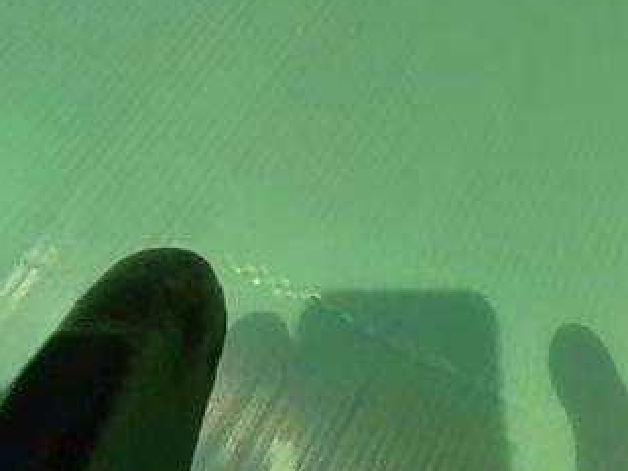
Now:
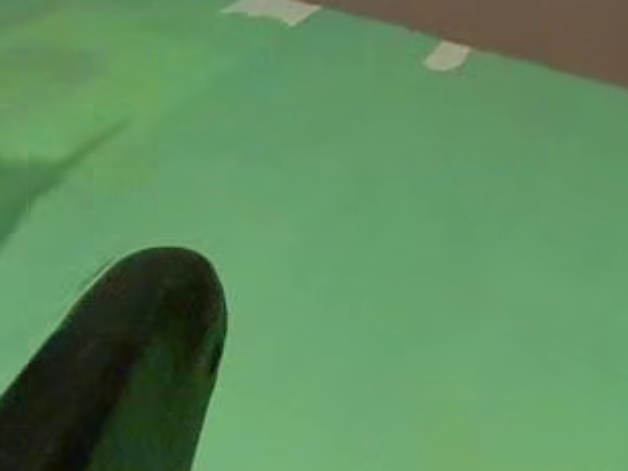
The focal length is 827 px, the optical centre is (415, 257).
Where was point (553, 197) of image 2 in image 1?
out of view
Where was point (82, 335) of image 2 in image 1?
on the gripper
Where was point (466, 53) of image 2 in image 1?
out of view
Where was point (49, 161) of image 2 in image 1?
out of view
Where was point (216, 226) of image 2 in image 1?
out of view
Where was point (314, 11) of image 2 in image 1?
out of view
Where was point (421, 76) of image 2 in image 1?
out of view
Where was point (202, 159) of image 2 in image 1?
out of view
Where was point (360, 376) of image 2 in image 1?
out of view
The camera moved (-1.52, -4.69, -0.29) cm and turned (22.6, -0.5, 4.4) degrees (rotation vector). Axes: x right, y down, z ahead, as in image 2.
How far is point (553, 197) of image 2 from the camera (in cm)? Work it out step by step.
In image 1: out of view, so can't triangulate
Depth by eye ≈ 40.0 cm
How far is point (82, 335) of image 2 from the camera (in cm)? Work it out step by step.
In image 1: it moves with the camera, so can't triangulate
Depth by eye ≈ 7.8 cm
